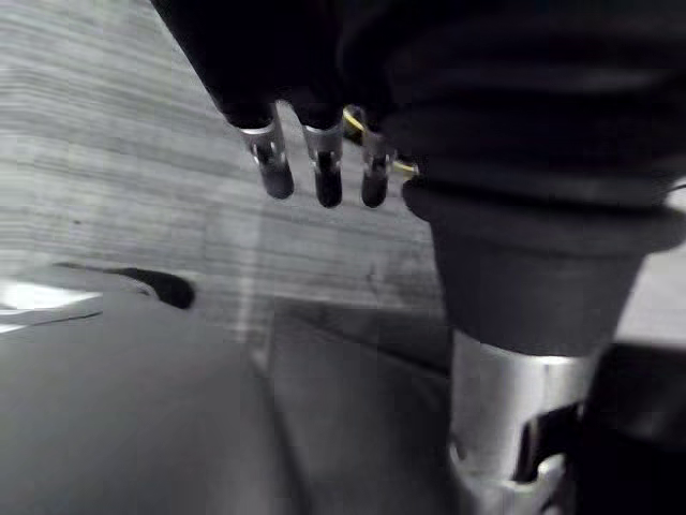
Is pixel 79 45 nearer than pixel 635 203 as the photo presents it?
No

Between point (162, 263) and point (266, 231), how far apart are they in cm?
17.6

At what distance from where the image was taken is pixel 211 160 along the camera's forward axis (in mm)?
565

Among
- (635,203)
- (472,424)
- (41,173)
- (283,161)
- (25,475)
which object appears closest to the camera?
(635,203)

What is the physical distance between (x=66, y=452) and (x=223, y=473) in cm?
3.9

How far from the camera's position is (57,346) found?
0.126 meters

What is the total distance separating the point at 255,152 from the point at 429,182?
107mm

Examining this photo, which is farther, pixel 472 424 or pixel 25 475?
pixel 25 475

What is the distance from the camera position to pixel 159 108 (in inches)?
21.13

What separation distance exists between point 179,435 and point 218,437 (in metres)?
0.011

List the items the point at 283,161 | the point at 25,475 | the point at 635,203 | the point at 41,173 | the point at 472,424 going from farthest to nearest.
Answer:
the point at 41,173
the point at 283,161
the point at 25,475
the point at 472,424
the point at 635,203

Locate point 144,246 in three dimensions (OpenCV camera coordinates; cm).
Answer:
(-33.2, -3.3, 52.0)

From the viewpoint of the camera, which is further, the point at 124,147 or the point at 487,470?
the point at 124,147

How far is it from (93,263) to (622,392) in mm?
620

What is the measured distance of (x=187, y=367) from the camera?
0.135 meters

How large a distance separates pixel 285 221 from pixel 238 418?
522 mm

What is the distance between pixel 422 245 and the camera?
74.0 centimetres

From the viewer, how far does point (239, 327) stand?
1.872 ft

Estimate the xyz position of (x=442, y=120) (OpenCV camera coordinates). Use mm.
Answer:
(14, -23, 51)

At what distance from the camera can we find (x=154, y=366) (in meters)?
0.131

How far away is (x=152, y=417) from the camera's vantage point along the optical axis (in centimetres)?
10.3

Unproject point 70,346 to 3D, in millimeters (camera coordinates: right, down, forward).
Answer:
(-112, 31, 129)

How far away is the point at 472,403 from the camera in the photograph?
2.65 inches
